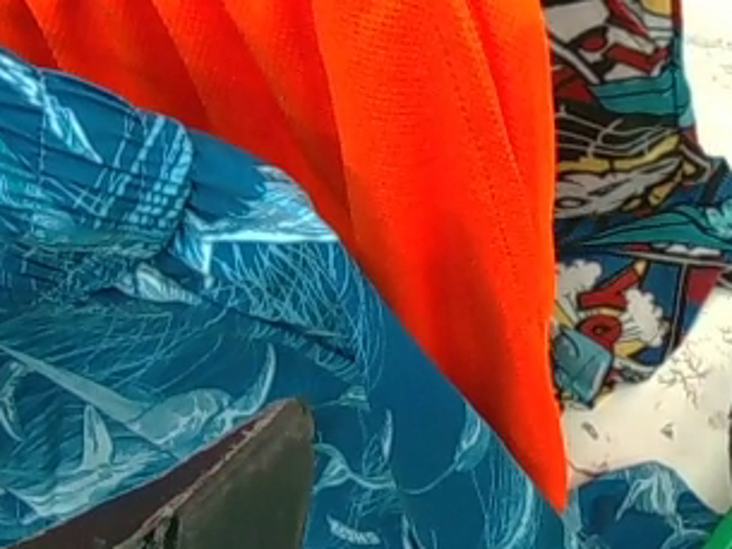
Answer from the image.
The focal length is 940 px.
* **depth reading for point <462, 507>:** 262 mm
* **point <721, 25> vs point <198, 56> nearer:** point <198, 56>
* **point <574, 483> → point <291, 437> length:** 425 mm
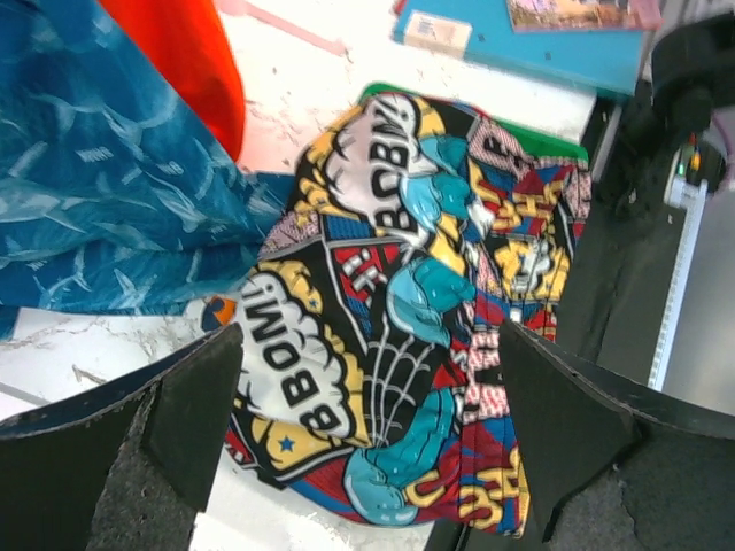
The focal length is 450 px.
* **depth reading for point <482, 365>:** 335 mm
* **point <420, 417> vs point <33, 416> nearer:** point <33, 416>
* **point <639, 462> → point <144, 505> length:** 87 mm
